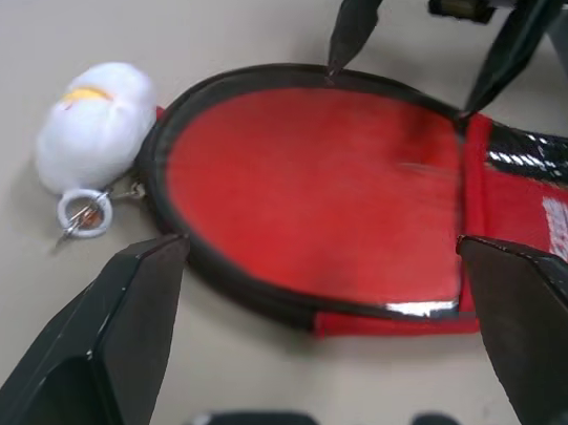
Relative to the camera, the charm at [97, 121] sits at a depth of 7.0 in.
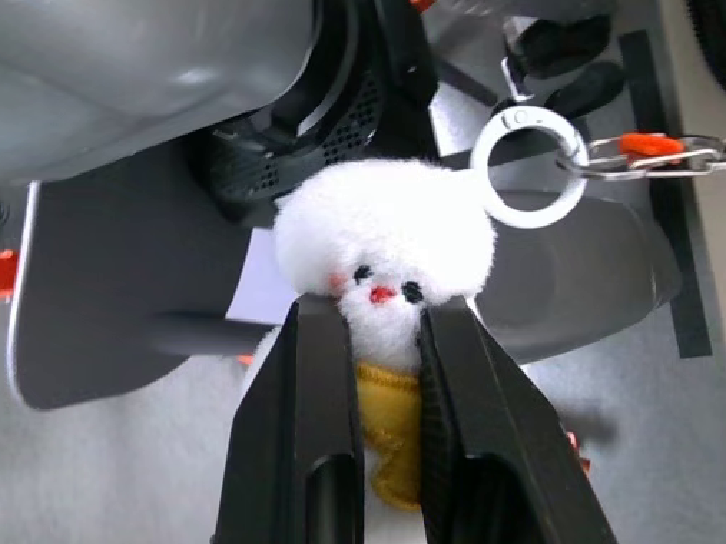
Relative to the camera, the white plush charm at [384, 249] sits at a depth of 3.5 in.
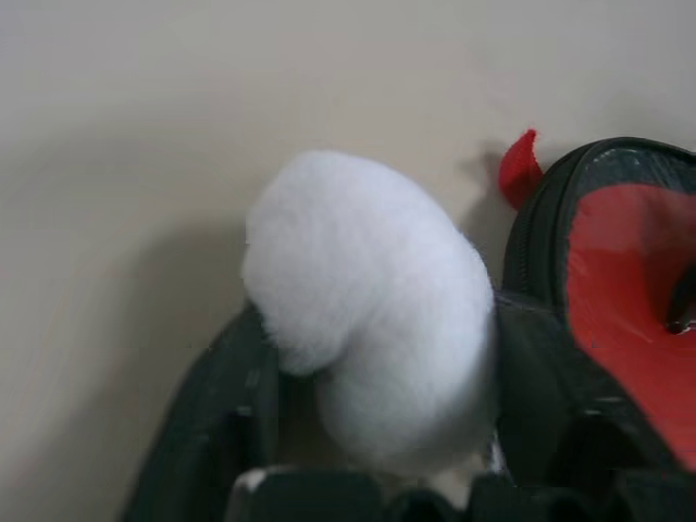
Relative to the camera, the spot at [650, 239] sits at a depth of 6.2 in.
